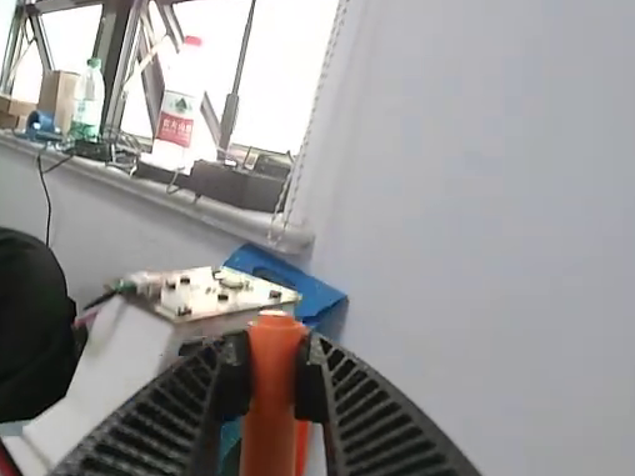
camera range to the orange-capped marker at (271, 424) (millimeters) = 132
point (469, 376) observed depth (millimeters) = 505
point (516, 6) range from camera (millimeters) = 506
camera-nearest of point (444, 389) and point (113, 19) = point (444, 389)
point (599, 336) depth value (millimeters) = 438
the orange-capped marker at (271, 424) ↔ point (469, 376) distance (millimeters) = 407
